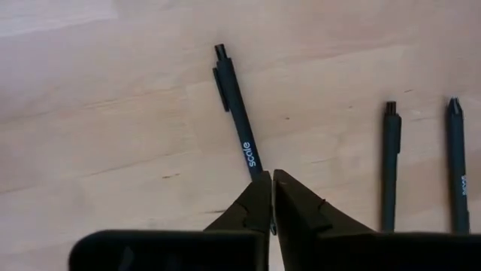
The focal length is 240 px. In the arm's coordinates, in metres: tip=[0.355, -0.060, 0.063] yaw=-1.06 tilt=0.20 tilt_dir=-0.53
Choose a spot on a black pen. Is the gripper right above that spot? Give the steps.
Black pen: at (455, 125)
Going straight down, the gripper lands at: (241, 144)
Offset right in the image ≈ 0.166 m
Offset up in the image ≈ 0.009 m
Image right, in the arm's axes = (cos(yaw), sin(yaw)) = (cos(-1.06), sin(-1.06)) = (0.489, -0.872)
Image up, in the arm's axes = (-sin(yaw), cos(yaw)) = (0.872, 0.489)
Move = offset right × image right + offset up × image up = 0.166 × (0.489, -0.872) + 0.009 × (0.872, 0.489) = (0.089, -0.140) m
New position = tip + move = (0.355, -0.060) + (0.089, -0.140) = (0.444, -0.200) m
Distance to move = √(0.089² + (-0.140)²) = 0.166 m
Lined up (within 0.02 m)? 0.166 ≥ 0.02, so no
